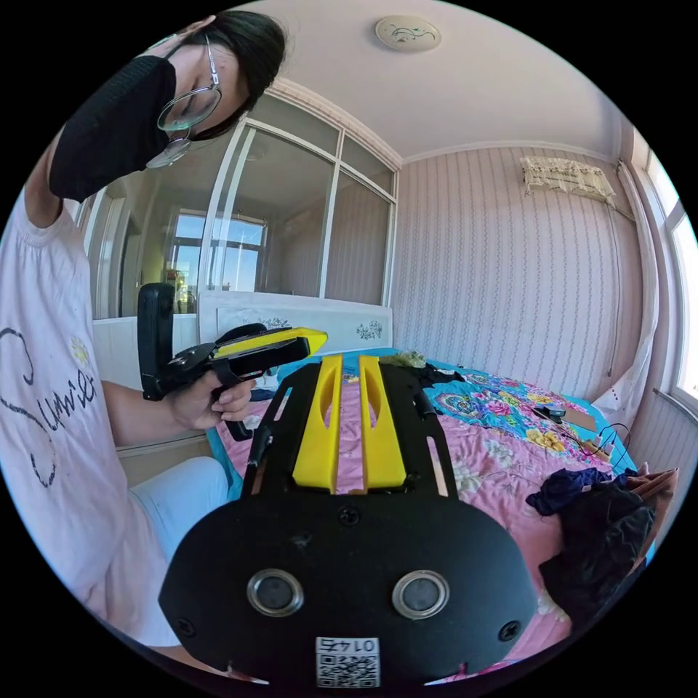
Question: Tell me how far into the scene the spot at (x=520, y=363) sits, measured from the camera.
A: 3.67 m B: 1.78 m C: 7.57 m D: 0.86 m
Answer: B

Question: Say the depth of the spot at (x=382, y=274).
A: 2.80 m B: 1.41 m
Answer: A

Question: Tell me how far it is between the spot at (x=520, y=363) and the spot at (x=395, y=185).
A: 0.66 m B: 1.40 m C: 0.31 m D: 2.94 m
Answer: D

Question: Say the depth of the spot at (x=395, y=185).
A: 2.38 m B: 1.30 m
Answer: A

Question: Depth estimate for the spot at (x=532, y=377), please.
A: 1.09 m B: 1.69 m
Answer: B

